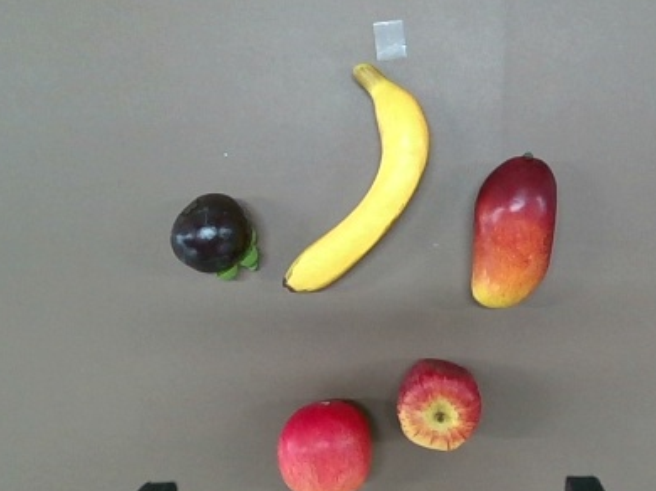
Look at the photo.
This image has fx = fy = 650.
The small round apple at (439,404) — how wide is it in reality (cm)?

6.4 cm

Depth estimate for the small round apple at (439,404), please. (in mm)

501 mm

